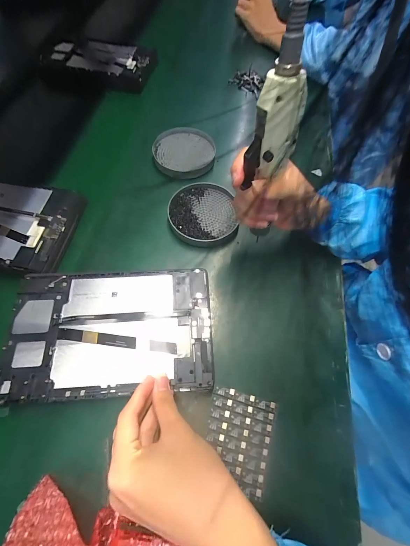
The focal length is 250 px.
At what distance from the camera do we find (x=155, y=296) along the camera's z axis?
1.052 ft

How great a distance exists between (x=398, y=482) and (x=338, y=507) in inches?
4.73

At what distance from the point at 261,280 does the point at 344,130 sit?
21.6 centimetres

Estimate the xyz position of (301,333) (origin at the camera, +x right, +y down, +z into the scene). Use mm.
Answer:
(135, 85, 343)

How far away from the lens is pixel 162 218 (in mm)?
414

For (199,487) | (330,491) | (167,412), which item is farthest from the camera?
(330,491)

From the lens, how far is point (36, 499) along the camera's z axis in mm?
242

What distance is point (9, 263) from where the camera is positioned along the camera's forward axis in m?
0.346

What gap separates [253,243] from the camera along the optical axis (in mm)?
389

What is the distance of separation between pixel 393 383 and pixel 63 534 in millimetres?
369

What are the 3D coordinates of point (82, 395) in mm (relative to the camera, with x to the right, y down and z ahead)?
(-134, 134, 270)

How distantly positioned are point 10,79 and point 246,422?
92.1cm

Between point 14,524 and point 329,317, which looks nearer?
point 14,524

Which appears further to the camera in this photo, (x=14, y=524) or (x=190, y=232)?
(x=190, y=232)

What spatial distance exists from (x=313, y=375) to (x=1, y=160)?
1042 millimetres

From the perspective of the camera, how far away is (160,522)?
0.177 meters

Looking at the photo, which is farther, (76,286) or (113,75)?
(113,75)

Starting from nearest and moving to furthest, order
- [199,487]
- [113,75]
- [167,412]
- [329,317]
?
[199,487] < [167,412] < [329,317] < [113,75]

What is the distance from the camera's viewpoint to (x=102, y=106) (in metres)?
0.690

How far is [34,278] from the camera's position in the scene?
1.075 ft

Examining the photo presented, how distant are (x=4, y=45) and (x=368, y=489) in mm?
1971

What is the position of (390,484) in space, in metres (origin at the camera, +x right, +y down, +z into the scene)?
(0.242, 0.277, 0.322)

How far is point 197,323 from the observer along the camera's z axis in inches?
12.15
